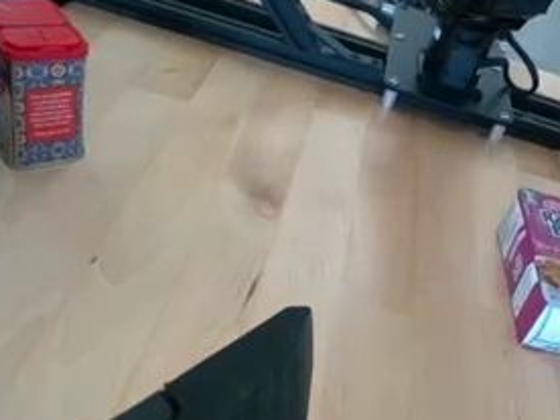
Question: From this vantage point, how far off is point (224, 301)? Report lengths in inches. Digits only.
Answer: 15.1

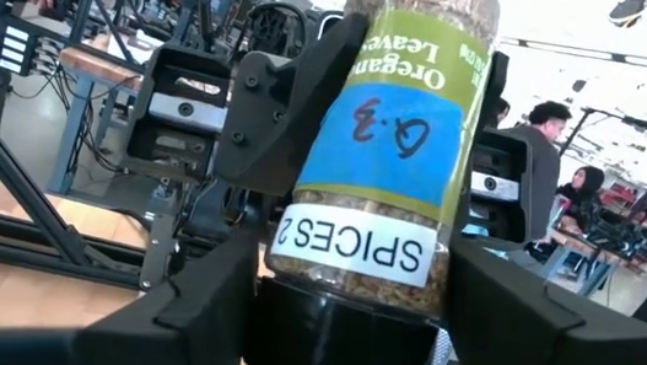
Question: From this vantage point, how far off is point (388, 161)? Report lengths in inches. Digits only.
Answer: 3.3

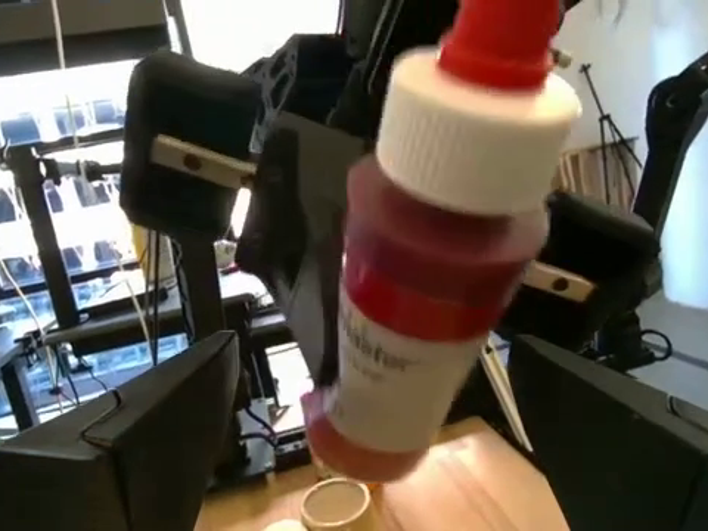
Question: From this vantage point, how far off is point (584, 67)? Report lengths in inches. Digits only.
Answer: 129.9

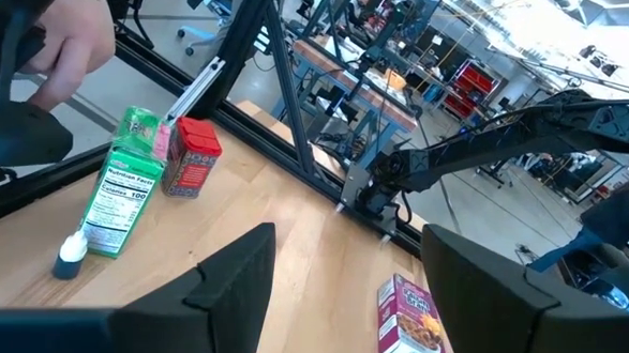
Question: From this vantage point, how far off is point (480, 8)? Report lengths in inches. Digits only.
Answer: 192.2

